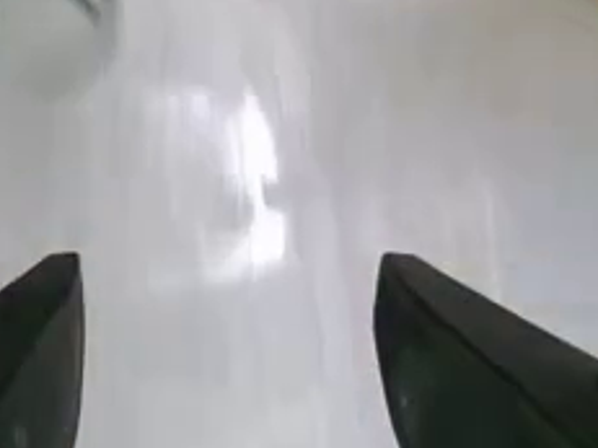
Is the spot at x=412, y=301 nearer the camera than the spot at x=288, y=381, or is it the reverse? Reply in plain English.

From the camera's viewpoint, the closer of the spot at x=412, y=301 and the spot at x=288, y=381 is the spot at x=412, y=301.

how far behind the spot at x=433, y=348, depth-wise, is the spot at x=327, y=244? A rough figure will do. Reply in plain English.

Compared with the spot at x=433, y=348, the spot at x=327, y=244 is farther from the lens by 24 centimetres.

What's the depth of the spot at x=340, y=278 in this frame? A rough figure will do. Reply in plain English.

The camera sees the spot at x=340, y=278 at a depth of 33 centimetres.

how far apart the spot at x=327, y=244 and the spot at x=433, y=348
A rough figure will do. Reply in plain English.

The direct distance between the spot at x=327, y=244 and the spot at x=433, y=348 works out to 24 centimetres.

Tell me the distance from the viewpoint to the spot at x=216, y=174. A rough figure will do. Reply in plain English.

The spot at x=216, y=174 lies at roughly 32 centimetres from the camera.

Would the spot at x=86, y=81 be more than 50 centimetres from the camera in this shot? (Y/N)

N

